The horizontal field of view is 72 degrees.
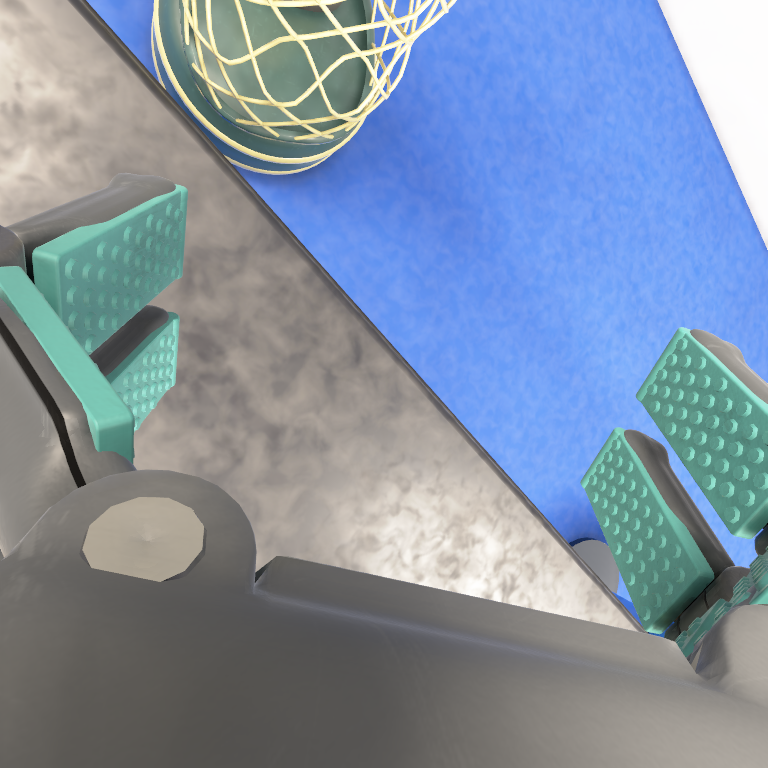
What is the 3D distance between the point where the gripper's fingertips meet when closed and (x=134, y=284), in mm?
63

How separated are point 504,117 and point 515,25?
30.8cm

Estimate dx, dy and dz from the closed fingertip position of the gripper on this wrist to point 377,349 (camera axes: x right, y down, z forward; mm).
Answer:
(-16, -39, 567)

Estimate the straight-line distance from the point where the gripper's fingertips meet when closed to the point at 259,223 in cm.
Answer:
53.6

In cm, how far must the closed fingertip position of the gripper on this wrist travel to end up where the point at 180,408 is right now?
52.4

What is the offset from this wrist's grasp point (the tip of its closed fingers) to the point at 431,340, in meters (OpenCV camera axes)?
(0.155, -0.142, 1.672)

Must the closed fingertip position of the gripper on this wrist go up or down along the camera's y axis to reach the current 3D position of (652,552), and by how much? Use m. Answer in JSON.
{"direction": "down", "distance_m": 0.043}

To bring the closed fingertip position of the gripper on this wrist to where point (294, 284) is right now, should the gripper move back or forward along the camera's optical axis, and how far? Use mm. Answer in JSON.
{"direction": "forward", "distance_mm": 508}

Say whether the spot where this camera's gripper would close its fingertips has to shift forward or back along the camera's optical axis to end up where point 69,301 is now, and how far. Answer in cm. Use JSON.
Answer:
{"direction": "back", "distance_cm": 5.2}

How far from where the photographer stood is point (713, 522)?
2648 millimetres

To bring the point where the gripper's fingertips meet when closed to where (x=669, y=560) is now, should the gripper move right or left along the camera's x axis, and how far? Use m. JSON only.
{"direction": "right", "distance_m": 0.051}

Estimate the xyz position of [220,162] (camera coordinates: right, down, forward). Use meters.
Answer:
(-0.182, -0.247, 0.586)

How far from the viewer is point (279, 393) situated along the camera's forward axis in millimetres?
643

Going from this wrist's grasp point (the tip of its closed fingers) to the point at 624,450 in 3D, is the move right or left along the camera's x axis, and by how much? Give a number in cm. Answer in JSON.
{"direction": "right", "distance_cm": 5.3}

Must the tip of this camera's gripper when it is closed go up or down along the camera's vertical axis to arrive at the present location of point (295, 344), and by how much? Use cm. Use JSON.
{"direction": "up", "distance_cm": 4.1}

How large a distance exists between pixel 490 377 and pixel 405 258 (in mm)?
543

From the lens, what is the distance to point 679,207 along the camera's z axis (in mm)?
2280

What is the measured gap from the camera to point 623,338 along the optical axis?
221.6 centimetres

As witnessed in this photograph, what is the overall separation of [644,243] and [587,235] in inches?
12.97

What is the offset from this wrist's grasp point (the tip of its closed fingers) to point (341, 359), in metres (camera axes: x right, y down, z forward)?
(-0.061, -0.024, 0.546)
